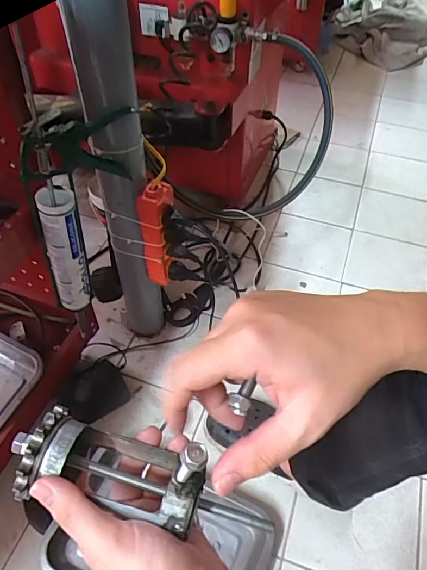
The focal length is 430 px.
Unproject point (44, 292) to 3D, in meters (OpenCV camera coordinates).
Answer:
(-0.336, 0.015, 0.859)

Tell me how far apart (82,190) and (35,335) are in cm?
54.6

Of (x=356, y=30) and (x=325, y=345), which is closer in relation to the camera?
(x=325, y=345)

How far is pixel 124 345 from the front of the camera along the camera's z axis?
92.8 centimetres

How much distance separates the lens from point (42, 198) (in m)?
0.591

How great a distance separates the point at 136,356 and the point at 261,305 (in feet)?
2.382

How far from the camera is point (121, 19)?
50.5cm

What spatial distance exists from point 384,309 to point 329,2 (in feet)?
7.487

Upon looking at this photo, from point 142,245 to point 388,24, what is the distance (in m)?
2.180

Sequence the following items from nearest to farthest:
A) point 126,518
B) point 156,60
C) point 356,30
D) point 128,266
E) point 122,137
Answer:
point 126,518
point 122,137
point 128,266
point 156,60
point 356,30

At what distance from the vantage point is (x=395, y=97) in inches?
70.38

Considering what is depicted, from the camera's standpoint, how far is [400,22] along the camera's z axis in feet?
7.218

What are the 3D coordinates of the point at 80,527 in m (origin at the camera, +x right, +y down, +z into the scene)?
(-0.073, 0.132, 0.235)

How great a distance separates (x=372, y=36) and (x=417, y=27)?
0.752 feet

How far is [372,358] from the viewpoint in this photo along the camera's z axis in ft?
0.731

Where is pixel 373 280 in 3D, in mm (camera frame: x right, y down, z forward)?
(397, -11, 1070)

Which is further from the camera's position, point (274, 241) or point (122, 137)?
point (274, 241)

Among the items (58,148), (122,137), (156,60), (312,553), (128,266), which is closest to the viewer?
(58,148)

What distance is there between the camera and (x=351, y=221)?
3.986 ft

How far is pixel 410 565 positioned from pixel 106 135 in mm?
796

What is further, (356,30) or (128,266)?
(356,30)

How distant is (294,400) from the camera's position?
211 mm

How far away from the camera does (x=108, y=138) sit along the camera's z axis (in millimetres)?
594
